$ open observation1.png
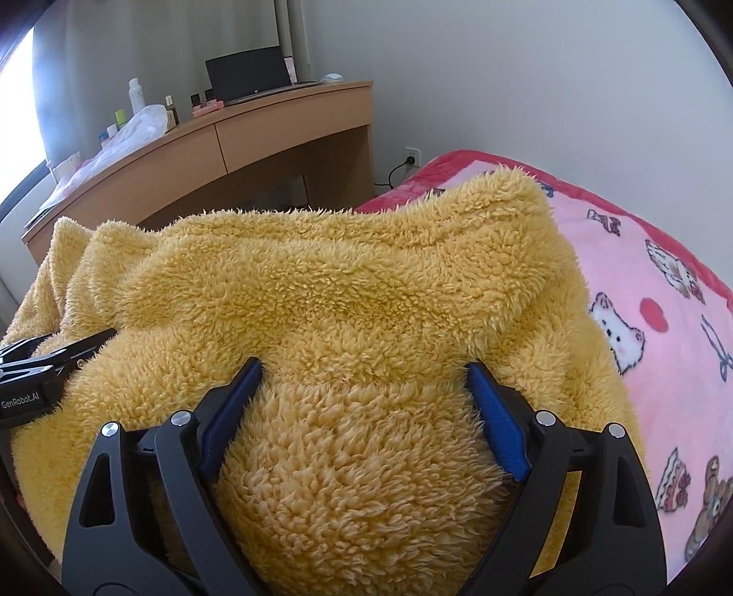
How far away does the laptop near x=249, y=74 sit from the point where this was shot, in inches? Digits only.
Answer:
30.3
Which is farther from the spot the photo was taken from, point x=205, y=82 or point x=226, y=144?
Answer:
point x=205, y=82
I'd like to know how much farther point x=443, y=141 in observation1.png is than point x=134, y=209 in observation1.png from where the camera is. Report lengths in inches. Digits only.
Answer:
23.6
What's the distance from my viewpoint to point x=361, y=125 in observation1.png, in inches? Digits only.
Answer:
34.3
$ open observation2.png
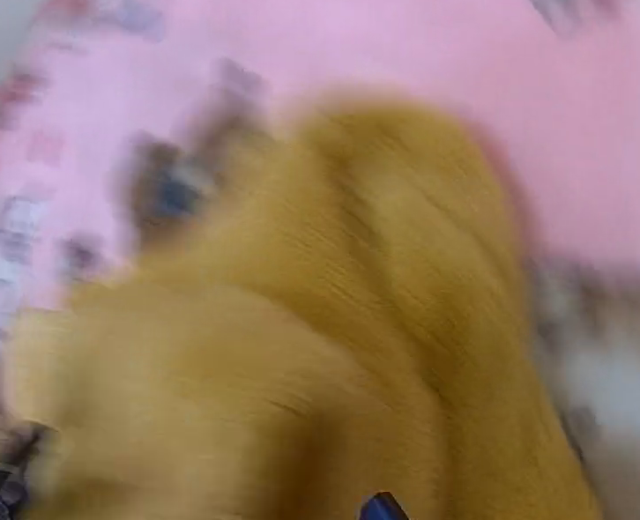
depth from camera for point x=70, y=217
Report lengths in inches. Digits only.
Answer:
25.5
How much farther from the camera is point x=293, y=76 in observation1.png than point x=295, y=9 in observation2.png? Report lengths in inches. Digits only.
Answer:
19.3
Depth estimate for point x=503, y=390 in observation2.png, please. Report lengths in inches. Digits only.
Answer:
8.2
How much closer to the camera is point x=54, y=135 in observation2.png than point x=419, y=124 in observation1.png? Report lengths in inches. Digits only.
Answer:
11.9
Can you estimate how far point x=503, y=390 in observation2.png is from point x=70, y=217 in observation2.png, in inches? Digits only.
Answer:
23.7
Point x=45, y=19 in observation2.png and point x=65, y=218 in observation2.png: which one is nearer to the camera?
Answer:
point x=65, y=218 in observation2.png
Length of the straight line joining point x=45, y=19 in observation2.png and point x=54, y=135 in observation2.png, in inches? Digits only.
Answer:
17.7
